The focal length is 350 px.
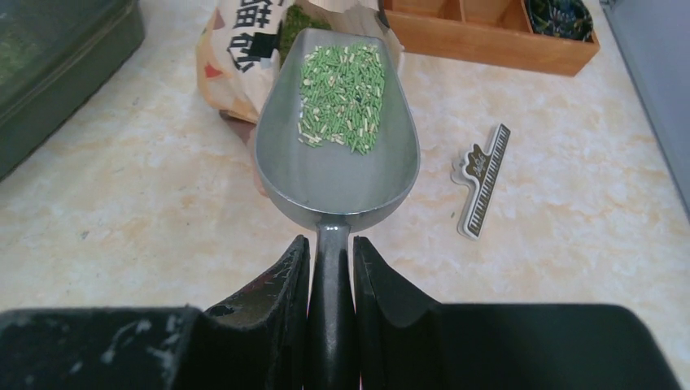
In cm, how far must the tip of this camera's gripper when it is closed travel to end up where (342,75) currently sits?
10.7

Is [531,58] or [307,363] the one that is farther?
[531,58]

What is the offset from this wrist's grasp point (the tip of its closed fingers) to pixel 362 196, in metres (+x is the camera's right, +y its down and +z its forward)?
(0.012, -0.021, 0.020)

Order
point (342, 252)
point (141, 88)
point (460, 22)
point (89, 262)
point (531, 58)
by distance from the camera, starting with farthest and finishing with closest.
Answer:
point (531, 58)
point (460, 22)
point (141, 88)
point (89, 262)
point (342, 252)

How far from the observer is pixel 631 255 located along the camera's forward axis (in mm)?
349

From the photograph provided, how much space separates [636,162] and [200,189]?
484 millimetres

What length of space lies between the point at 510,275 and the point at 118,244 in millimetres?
345

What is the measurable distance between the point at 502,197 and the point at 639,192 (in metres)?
0.168

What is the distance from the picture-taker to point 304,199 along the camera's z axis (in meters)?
0.164

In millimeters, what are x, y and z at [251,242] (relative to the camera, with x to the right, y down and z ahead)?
(-81, 39, 307)

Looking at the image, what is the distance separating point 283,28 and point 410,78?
23.4cm

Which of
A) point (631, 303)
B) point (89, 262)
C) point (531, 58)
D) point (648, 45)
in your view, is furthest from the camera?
point (648, 45)

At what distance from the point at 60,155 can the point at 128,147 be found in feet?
0.190

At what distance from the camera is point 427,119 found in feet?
1.301

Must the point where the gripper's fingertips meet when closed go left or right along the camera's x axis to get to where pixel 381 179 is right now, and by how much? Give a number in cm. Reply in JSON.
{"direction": "right", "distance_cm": 2.2}

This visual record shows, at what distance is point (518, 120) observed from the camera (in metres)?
0.414

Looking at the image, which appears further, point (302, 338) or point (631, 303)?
point (631, 303)

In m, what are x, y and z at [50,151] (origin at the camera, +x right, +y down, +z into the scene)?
(-0.272, -0.042, 0.321)

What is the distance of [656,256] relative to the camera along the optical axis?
35.2cm

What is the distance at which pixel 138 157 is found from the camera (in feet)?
1.081

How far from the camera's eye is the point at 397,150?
18.9cm

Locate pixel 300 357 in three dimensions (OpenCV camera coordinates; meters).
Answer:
(-0.014, 0.049, 0.106)

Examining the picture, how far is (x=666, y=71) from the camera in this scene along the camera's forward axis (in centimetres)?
49.9

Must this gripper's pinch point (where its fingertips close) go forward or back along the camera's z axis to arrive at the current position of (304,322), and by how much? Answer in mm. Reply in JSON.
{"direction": "back", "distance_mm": 36}

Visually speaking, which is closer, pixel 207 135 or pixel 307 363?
pixel 307 363

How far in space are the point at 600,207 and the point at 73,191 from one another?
517 mm

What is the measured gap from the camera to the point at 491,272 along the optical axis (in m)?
0.322
